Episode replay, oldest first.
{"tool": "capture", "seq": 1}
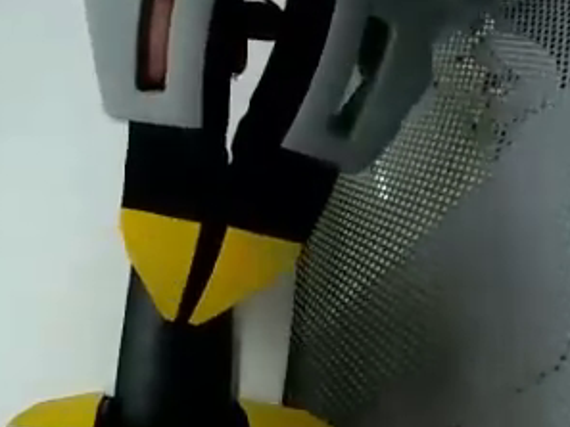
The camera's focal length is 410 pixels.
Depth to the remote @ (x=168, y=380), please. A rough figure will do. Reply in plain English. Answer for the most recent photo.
Measured from the camera, the remote @ (x=168, y=380) is 10 cm away.
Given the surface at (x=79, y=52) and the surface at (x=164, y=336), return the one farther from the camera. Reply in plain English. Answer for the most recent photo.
Between the surface at (x=79, y=52) and the surface at (x=164, y=336), the greater distance from the camera belongs to the surface at (x=79, y=52).
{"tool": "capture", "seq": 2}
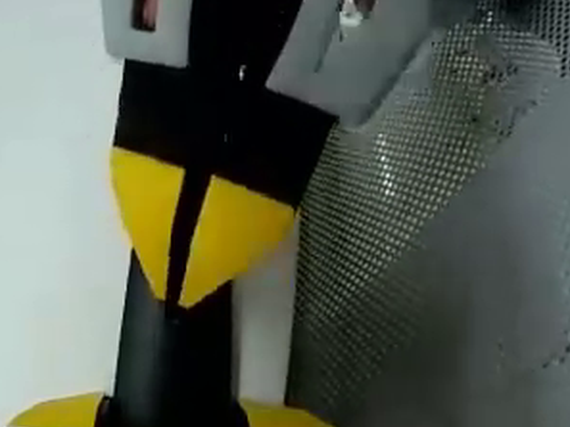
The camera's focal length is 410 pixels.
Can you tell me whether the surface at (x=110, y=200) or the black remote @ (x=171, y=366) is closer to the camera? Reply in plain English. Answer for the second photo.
In the depth comparison of the surface at (x=110, y=200) and the black remote @ (x=171, y=366), the closer one is the black remote @ (x=171, y=366).
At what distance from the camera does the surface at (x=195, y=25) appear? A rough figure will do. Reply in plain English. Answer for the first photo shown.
Along the camera's viewing axis, the surface at (x=195, y=25) is 7 cm out.
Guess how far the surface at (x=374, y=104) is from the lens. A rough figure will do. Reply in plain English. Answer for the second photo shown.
The surface at (x=374, y=104) appears at a camera distance of 7 cm.
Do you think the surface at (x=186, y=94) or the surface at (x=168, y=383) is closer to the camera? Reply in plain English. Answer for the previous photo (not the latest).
Checking the surface at (x=186, y=94) against the surface at (x=168, y=383), the one with less depth is the surface at (x=186, y=94).
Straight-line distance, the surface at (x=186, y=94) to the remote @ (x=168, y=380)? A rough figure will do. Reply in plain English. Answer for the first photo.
Measured in 3D, the distance from the surface at (x=186, y=94) to the remote @ (x=168, y=380) is 8 cm.
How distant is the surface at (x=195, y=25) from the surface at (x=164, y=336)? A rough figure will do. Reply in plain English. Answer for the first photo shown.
The straight-line distance between the surface at (x=164, y=336) and the surface at (x=195, y=25) is 8 cm.
